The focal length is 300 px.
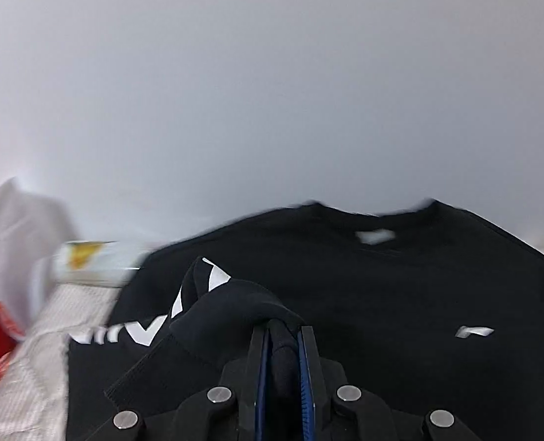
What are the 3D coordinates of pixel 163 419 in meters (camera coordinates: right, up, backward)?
(-0.032, -0.055, -0.068)

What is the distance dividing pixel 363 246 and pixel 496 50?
0.975ft

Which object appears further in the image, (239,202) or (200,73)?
(239,202)

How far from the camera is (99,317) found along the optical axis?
30.3cm

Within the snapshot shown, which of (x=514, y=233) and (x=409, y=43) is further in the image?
(x=514, y=233)

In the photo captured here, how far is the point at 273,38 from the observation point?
27.8 centimetres

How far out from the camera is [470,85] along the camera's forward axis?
0.27 metres

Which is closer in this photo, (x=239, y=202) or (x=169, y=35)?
(x=169, y=35)

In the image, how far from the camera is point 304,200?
360 millimetres

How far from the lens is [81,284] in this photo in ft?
1.14

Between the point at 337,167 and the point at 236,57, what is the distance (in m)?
0.17

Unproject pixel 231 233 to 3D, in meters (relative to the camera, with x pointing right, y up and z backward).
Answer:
(-0.048, -0.015, -0.356)

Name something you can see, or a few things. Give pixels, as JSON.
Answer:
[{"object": "pale quilted bed cover", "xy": [34, 384]}, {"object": "black sleeve", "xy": [227, 305]}, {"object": "black long-sleeved crew-neck sweatshirt", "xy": [409, 310]}]

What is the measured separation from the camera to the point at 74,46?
0.928 feet

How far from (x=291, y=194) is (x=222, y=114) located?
0.406 feet

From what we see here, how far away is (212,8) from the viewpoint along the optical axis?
265mm

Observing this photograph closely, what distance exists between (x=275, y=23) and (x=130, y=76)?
0.17 metres

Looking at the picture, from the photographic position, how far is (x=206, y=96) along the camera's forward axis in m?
0.31
